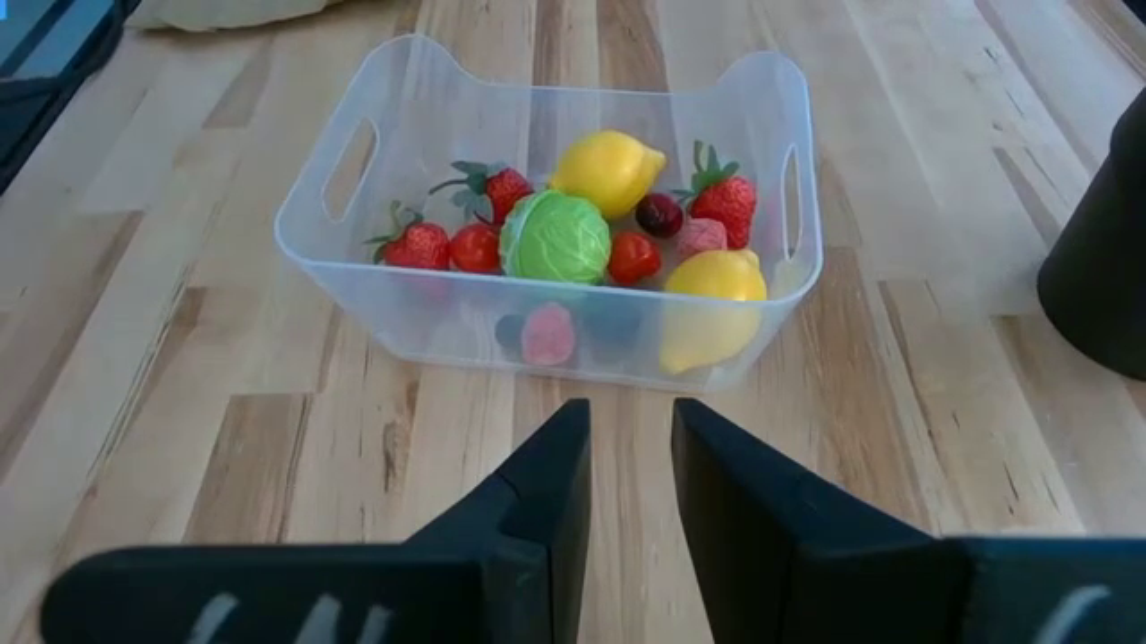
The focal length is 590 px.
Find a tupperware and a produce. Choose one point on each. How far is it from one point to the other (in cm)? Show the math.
Tupperware: pixel (439, 117), depth ~ 32.4 cm
Produce: pixel (611, 167), depth ~ 28.1 cm
Gap in the image plane ~ 10.2 cm
Depth gap = 32.4 - 28.1 = 4.3 cm
Total distance = sqrt(gap in the image plane**2 + depth gap**2) = sqrt(10.2**2 + 4.3**2) = 11.1 cm
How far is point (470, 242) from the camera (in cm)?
28.1
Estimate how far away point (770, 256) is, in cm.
27.8
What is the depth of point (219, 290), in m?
0.300
